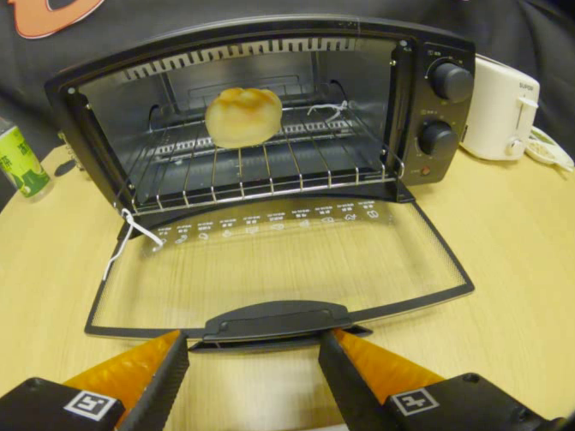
If I'm looking through this camera, how far away is the toaster oven located at x=436, y=111? Use a full sentence.
In camera coordinates, the toaster oven located at x=436, y=111 has a depth of 0.192 metres.

Checking: how far is the door located at x=279, y=274 from my camera right now? Use a full sentence.
The camera is separated from the door located at x=279, y=274 by 0.209 metres.

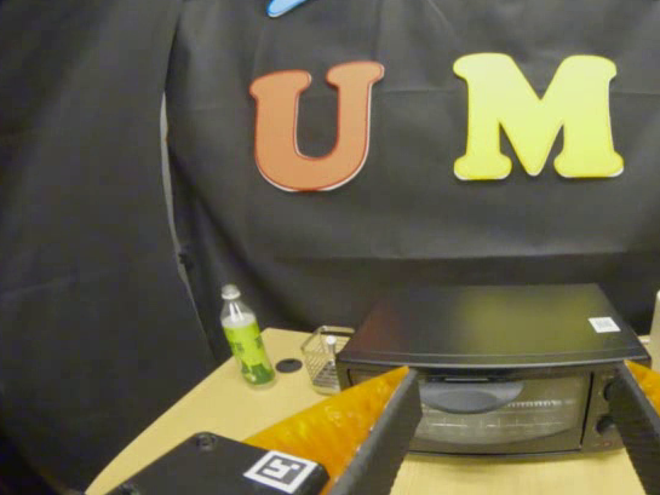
If I'm looking through this camera, how far away is the oven located at x=494, y=385? Use a full sentence.
In camera coordinates, the oven located at x=494, y=385 has a depth of 0.329 metres.

Checking: how far is the spot at x=224, y=33 from my camera right now? Use a full sentence.
The camera is separated from the spot at x=224, y=33 by 0.862 metres.

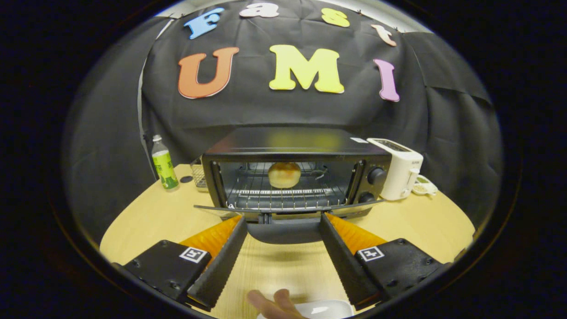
If I'm looking through this camera, how far away is the spot at x=350, y=236? Use a full sentence.
In camera coordinates, the spot at x=350, y=236 has a depth of 0.092 metres.

Checking: how far is the spot at x=174, y=224 from my camera right now? Use a full sentence.
The camera is separated from the spot at x=174, y=224 by 0.249 metres.

